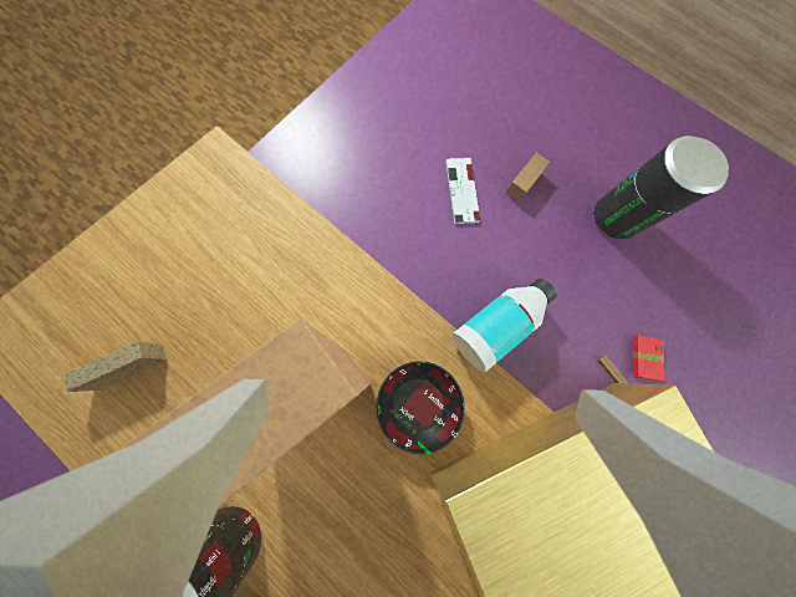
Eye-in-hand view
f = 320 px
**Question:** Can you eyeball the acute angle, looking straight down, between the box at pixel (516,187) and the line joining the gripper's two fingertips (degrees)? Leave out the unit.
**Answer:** 53

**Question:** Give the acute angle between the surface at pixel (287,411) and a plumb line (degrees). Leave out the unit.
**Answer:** 90

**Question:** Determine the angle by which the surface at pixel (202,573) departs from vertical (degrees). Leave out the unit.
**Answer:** 0

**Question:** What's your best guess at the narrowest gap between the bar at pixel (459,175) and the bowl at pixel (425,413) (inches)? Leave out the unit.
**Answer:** 7.4

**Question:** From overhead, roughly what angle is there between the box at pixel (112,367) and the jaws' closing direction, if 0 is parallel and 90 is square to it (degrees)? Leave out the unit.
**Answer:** 29

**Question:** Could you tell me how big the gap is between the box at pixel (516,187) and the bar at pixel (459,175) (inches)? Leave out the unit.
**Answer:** 1.7

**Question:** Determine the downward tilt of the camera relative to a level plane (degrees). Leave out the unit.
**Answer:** 76

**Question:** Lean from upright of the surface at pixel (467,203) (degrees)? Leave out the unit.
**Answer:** 90

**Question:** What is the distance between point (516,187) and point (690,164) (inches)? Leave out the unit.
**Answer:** 6.7

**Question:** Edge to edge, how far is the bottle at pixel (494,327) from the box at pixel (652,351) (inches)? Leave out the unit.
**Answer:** 4.7

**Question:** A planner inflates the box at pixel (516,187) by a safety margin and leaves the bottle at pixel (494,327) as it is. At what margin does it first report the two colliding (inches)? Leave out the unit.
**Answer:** 4.6

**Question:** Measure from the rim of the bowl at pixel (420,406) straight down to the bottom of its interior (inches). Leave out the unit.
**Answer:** 0.8

